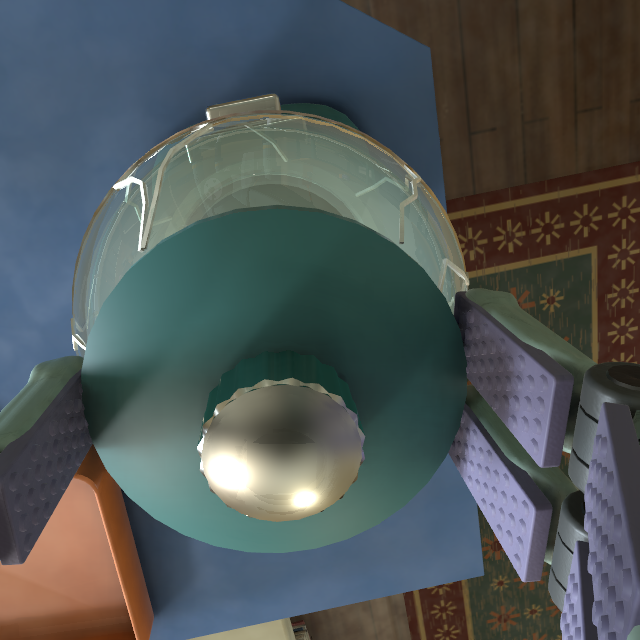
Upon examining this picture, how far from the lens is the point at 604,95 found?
115.3 centimetres

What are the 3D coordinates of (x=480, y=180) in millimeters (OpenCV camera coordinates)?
(343, -298, 1192)

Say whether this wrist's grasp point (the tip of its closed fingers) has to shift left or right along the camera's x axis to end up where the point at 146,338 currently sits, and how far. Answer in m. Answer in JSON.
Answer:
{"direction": "left", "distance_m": 0.027}

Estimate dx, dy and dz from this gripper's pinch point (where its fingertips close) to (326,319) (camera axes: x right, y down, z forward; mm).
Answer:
(10, -20, -13)

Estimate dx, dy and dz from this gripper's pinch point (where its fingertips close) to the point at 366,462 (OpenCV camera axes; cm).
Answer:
(2.0, 1.3, 0.0)

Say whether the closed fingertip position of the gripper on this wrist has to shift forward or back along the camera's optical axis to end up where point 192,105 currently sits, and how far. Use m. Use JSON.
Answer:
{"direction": "forward", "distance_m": 0.180}

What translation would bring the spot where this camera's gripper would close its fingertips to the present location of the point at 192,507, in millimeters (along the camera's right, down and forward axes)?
(-21, 24, 1)

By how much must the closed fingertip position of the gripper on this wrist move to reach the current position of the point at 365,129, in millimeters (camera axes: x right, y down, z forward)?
(35, -129, 193)

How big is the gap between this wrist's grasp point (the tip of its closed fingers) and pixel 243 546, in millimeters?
41

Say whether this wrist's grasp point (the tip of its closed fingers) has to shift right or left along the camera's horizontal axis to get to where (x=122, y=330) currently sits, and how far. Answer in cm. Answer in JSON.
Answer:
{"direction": "left", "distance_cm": 3.2}

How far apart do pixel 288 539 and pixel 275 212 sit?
0.264ft

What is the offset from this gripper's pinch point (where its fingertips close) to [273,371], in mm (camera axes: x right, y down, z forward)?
(0, -10, -22)

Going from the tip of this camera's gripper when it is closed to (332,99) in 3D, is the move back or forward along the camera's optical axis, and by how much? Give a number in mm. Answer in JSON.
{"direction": "forward", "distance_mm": 186}

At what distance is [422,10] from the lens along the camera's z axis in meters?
1.069

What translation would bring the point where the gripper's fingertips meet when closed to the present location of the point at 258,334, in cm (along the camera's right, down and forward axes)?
(-0.4, -1.6, -1.4)

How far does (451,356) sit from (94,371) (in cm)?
7.9

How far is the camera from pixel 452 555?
43.9cm

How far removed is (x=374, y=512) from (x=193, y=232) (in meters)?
0.081

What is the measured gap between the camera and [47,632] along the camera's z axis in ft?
1.394

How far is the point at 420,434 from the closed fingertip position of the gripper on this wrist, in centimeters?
3.3
